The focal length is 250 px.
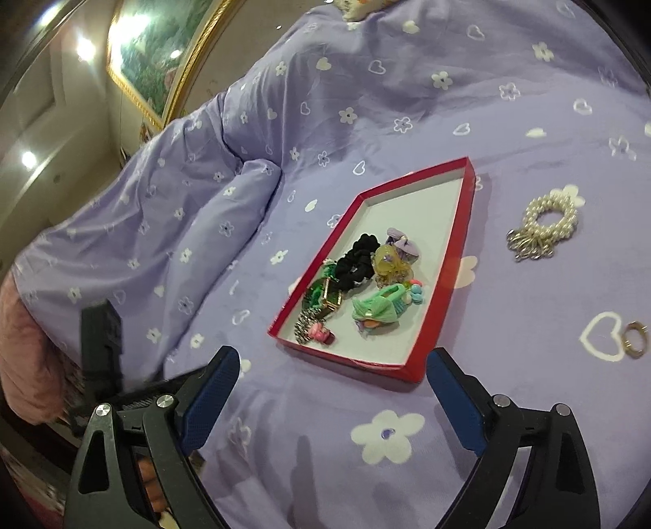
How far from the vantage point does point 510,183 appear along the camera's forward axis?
222 millimetres

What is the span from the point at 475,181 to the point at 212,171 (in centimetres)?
92.7

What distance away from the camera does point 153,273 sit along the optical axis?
638mm

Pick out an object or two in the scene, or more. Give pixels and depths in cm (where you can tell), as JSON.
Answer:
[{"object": "red-rimmed tray", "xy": [444, 301], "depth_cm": 18.2}, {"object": "black scrunchie", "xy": [355, 259], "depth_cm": 31.0}, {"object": "pearl bracelet", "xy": [546, 224]}, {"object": "green bow", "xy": [376, 310], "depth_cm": 20.7}]

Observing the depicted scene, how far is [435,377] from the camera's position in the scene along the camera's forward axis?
100 mm

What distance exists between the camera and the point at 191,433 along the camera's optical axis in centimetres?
6.4

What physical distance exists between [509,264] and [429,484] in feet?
0.57

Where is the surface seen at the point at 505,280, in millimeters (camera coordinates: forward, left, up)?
(164, -139, -1)

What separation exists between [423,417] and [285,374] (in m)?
0.17

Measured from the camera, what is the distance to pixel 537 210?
17.1 cm

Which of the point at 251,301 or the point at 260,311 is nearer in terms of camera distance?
the point at 260,311

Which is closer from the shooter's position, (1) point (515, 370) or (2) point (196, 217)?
(1) point (515, 370)

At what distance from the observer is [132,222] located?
2.055 ft

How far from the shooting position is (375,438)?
0.13 metres

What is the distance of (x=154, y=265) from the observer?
647 millimetres

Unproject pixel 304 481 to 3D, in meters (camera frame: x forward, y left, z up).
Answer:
(0.127, 0.017, -0.136)

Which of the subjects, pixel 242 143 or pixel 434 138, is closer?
pixel 434 138
